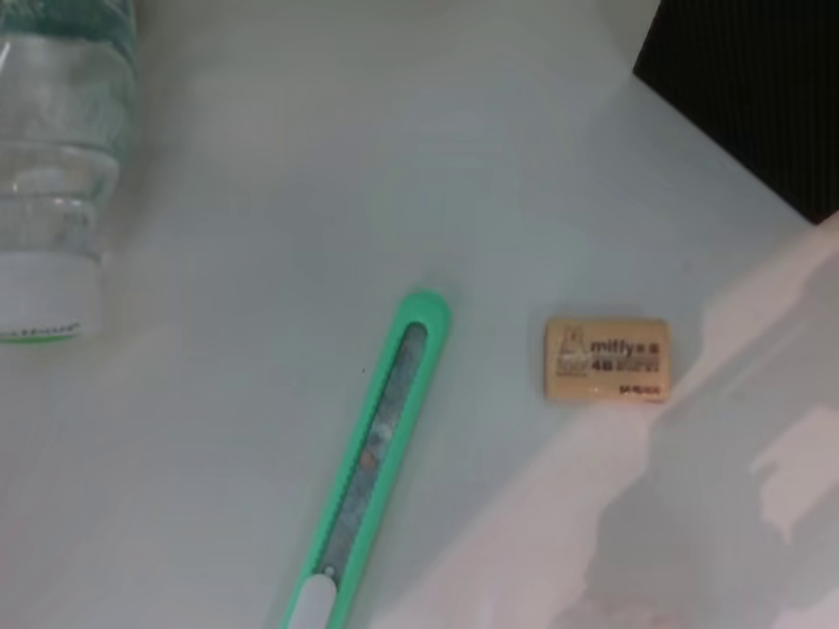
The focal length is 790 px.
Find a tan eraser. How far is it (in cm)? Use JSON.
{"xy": [598, 359], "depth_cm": 21.3}
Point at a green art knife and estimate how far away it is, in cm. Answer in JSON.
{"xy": [338, 551], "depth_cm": 21.3}
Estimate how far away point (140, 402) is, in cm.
22.7
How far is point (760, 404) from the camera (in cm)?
22.0
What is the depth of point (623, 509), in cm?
21.5
